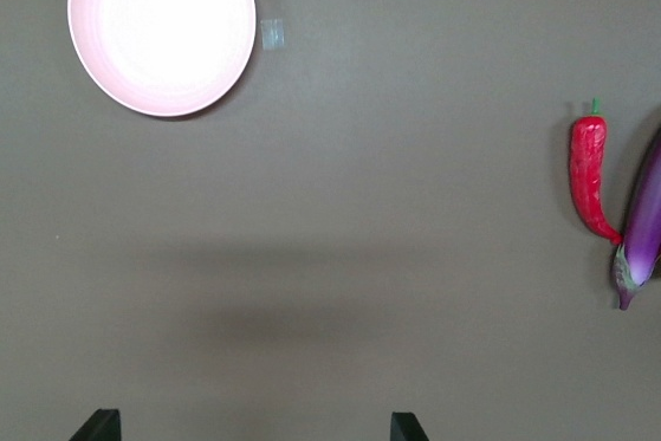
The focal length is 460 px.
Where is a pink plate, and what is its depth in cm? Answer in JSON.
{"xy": [162, 32], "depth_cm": 49.6}
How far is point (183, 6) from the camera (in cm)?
49.1
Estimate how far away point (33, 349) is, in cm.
59.0
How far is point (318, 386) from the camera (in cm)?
59.5
